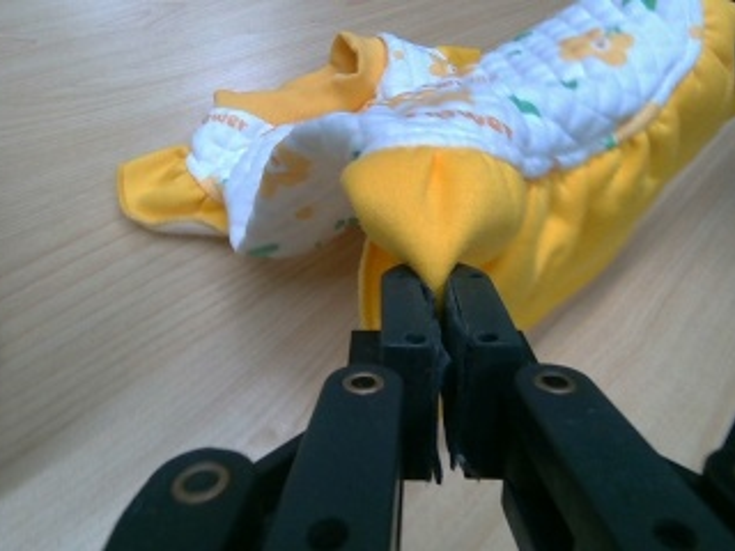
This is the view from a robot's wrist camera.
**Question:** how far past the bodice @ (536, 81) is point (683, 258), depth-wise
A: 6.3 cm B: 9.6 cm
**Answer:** B

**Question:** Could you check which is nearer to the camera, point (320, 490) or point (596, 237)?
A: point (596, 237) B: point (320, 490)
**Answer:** B

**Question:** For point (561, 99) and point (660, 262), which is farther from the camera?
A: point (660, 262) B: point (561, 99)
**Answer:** A

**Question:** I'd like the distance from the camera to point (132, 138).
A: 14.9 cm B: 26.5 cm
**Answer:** B

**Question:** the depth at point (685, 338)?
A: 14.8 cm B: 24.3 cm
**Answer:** B

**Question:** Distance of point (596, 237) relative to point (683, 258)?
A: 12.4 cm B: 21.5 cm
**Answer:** A

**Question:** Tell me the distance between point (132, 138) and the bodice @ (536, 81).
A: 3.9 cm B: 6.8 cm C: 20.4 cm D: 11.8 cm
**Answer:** C

